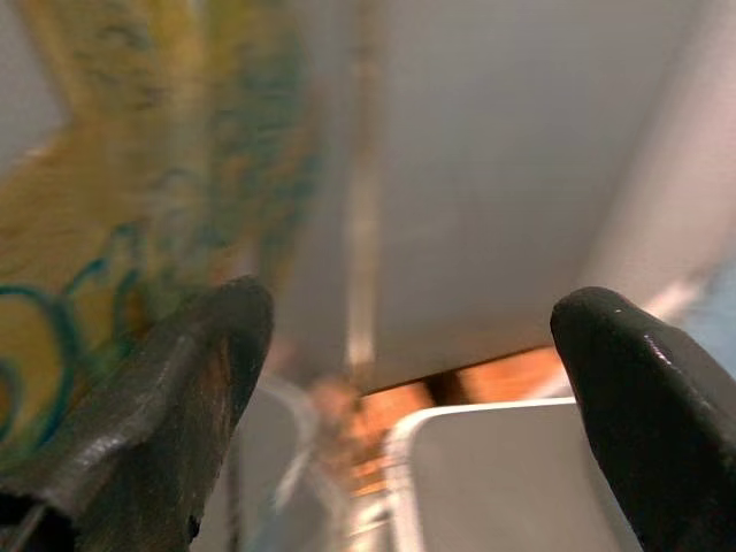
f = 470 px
the camera and the point at [404, 363] more than 100 cm apart?
=> No
Is the point at [389, 139] less than 80 cm from the camera?
=> Yes
How far away from the viewer does the point at [677, 454] sit?
=> 6.5 cm
Would the point at [639, 533] be more than 4.9 cm from the camera in this shot?
=> Yes
